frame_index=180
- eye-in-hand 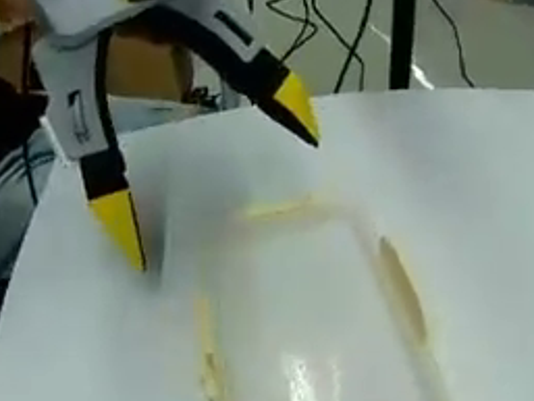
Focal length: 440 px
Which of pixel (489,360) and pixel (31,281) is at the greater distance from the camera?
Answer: Pixel (31,281)
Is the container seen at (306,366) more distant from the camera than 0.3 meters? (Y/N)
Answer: N
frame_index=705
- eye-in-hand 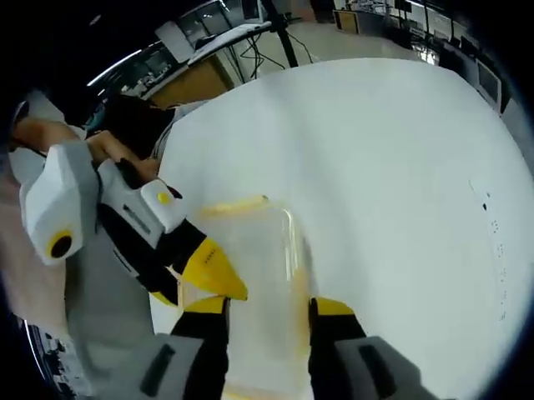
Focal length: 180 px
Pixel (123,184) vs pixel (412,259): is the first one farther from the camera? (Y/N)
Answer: N
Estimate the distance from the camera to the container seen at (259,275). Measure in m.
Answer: Approx. 0.197 meters
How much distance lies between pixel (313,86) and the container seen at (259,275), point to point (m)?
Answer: Approx. 0.377 meters
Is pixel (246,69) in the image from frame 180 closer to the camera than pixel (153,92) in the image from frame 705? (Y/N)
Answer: Y
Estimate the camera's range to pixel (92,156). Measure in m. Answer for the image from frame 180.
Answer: Approx. 0.209 meters
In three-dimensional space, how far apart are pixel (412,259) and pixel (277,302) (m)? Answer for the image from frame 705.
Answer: Approx. 0.163 meters
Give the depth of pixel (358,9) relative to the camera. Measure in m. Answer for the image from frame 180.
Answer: Approx. 2.765 meters
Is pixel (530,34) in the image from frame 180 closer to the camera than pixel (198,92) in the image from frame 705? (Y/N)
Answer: N
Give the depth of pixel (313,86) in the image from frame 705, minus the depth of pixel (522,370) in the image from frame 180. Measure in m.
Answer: 0.110 meters
